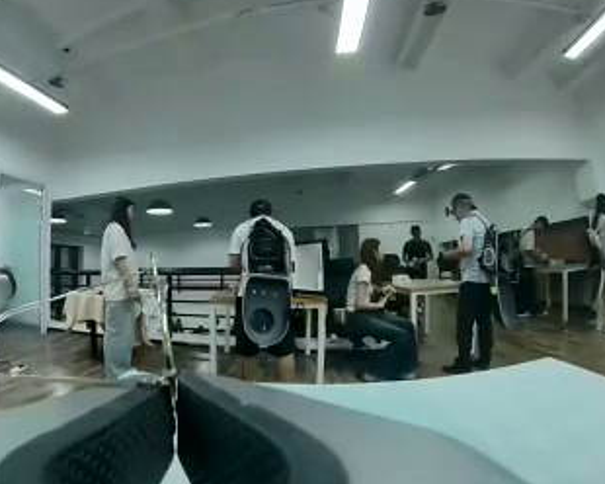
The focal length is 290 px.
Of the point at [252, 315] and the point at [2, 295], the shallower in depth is the point at [2, 295].
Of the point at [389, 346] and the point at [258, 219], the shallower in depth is the point at [258, 219].
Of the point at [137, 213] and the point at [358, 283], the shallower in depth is the point at [358, 283].
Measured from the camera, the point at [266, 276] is 1.97 metres away.
